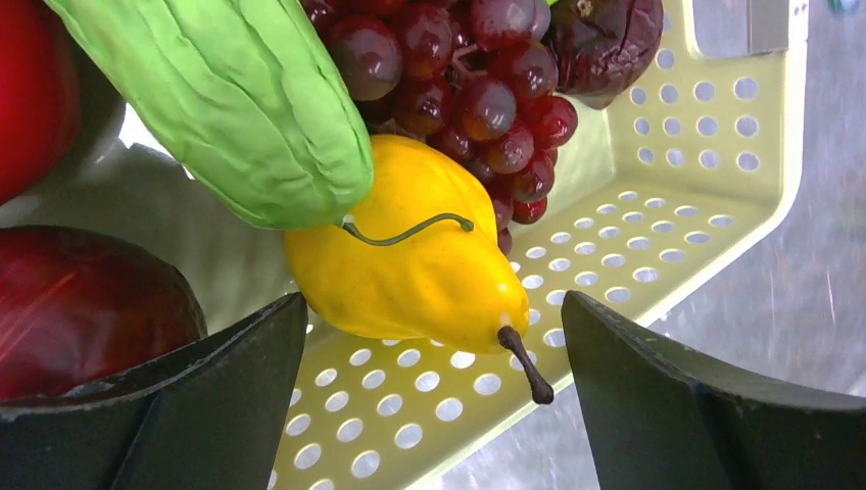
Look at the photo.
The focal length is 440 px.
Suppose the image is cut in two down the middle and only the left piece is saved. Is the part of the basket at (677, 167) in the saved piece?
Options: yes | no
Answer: no
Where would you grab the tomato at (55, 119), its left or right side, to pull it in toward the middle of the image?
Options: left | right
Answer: right
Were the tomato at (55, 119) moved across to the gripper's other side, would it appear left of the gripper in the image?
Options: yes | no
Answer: no
